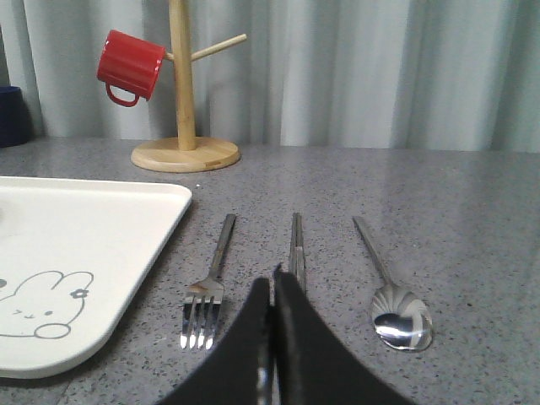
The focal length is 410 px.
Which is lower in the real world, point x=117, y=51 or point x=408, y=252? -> Point x=408, y=252 is lower.
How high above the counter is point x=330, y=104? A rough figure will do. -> Its height is 6cm.
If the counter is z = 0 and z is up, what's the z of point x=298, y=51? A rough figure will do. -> It's 14cm up.
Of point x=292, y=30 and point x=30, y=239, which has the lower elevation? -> Point x=30, y=239 is lower.
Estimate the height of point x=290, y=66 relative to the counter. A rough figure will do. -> Its height is 12cm.
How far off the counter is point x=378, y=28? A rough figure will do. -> It's 18cm up.
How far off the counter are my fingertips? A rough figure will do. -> I'd estimate 10cm.
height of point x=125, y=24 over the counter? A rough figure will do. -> Its height is 17cm.
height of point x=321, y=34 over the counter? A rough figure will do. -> It's 16cm up.
